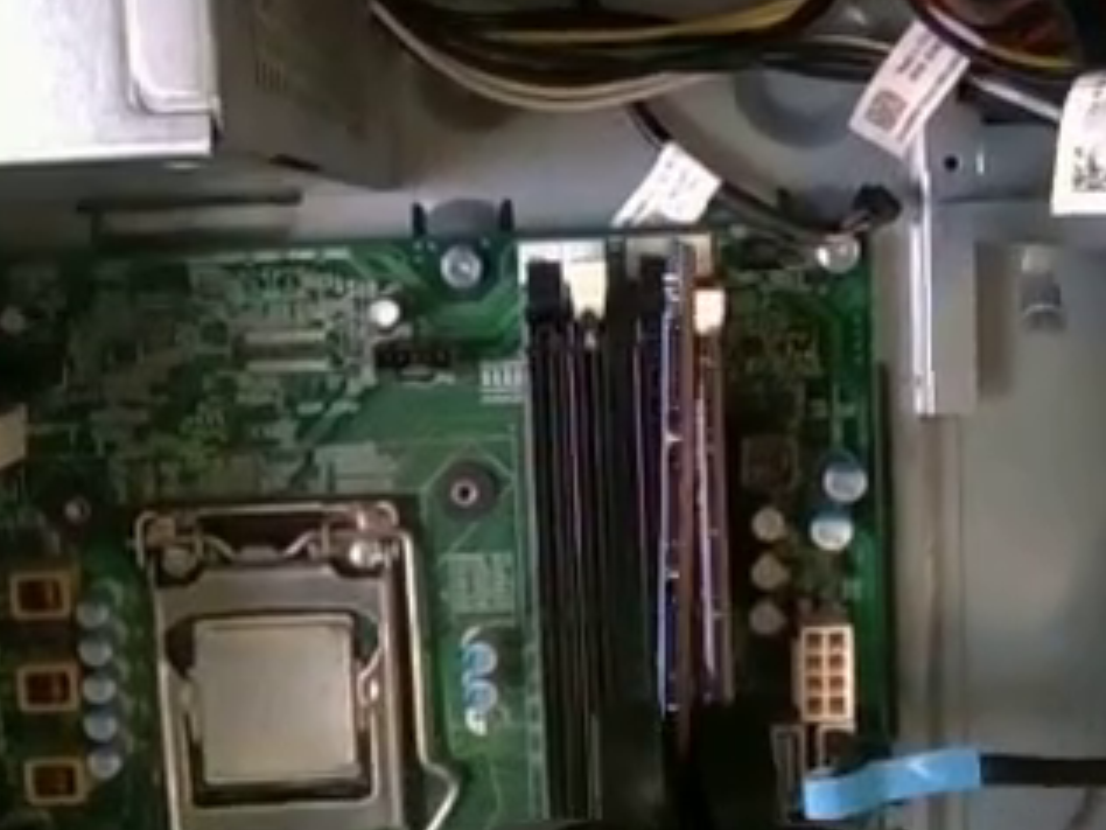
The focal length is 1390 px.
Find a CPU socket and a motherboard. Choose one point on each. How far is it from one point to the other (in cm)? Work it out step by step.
CPU socket: pixel (292, 674), depth ~ 26.6 cm
Motherboard: pixel (71, 593), depth ~ 26.6 cm
Difference in the image plane ~ 4.5 cm
Depth difference = 26.6 - 26.6 = 0.0 cm
Distance = sqrt(difference in the image plane**2 + depth difference**2) = sqrt(4.5**2 + 0.0**2) = 4.5 cm
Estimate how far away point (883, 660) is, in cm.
27.9
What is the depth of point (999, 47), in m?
0.24
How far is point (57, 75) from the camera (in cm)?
12.1
